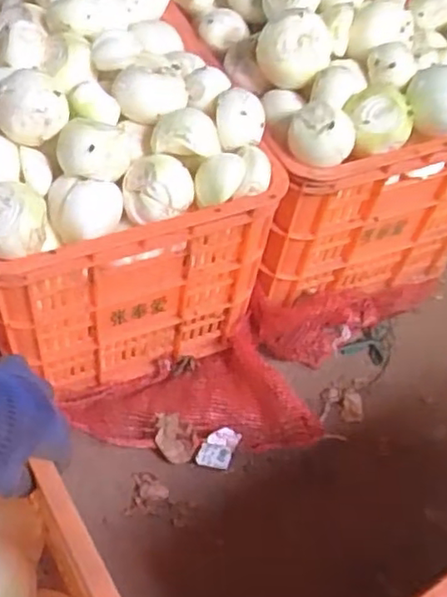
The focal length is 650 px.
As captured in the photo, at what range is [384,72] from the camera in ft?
2.592

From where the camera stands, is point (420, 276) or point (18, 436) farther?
point (420, 276)

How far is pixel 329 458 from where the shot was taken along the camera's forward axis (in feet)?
2.863

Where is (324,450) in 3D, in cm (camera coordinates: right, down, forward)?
(12.7, 19.8, 87.5)

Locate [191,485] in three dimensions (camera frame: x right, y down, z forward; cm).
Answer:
(-4.2, 23.7, 82.9)

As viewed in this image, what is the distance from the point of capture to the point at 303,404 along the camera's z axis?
90.2cm

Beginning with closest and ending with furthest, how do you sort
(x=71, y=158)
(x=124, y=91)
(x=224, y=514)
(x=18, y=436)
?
(x=18, y=436) < (x=71, y=158) < (x=124, y=91) < (x=224, y=514)

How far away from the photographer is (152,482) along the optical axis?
2.707ft

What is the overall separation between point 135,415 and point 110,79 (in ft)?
1.379

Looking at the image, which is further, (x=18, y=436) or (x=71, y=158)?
(x=71, y=158)

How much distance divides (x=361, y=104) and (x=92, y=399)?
19.45 inches

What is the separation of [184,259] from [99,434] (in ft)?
0.870

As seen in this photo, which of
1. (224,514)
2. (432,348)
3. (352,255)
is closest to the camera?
(224,514)

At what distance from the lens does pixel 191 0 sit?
93.1 cm

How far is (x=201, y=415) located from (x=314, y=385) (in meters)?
0.167

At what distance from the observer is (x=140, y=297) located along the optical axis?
2.499 ft

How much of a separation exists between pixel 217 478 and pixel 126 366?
0.192 m

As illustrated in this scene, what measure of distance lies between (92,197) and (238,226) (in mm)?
171

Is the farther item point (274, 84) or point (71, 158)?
point (274, 84)

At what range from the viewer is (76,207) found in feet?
2.208

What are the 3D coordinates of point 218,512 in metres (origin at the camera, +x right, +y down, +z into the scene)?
(-0.008, 0.264, 0.814)

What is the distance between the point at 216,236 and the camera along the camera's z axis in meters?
0.751

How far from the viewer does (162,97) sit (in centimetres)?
71.9
